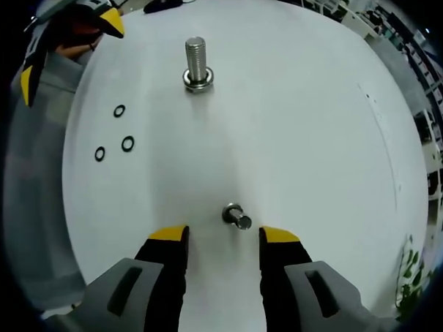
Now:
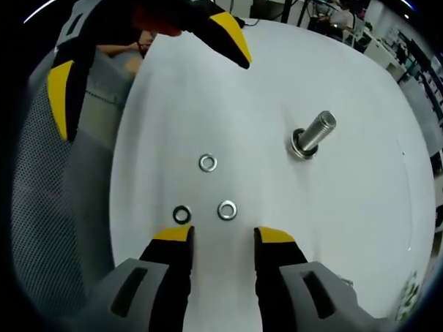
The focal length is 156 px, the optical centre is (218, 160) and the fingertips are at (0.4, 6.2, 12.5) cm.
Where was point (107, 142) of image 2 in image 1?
[62, 121]
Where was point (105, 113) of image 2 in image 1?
[62, 99]
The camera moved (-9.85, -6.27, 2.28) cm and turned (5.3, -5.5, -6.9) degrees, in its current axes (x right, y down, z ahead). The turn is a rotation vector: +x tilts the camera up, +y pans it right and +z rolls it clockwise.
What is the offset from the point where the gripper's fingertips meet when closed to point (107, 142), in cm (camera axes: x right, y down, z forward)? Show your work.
Same point in image 1: (62, 121)
Lens distortion: too large to triangulate
Depth by eye ≈ 18.1 cm
Right of the camera ≈ -15.9 cm
Down from the camera ≈ -2.5 cm
From the fingertips = (right, down, depth) - fingertips = (-15.9, -2.5, 18.1) - (0.4, 6.2, 12.5) = (-16.3, -8.7, 5.6) cm
Between the fingers? no
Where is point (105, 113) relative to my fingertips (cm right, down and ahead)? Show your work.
Same point in image 1: (62, 99)
Lens distortion: too large to triangulate
Depth by eye ≈ 18.1 cm
Right of the camera ≈ -17.0 cm
Down from the camera ≈ -7.1 cm
From the fingertips = (right, down, depth) - fingertips = (-17.0, -7.1, 18.1) - (0.4, 6.2, 12.5) = (-17.4, -13.3, 5.6) cm
Between the fingers? no
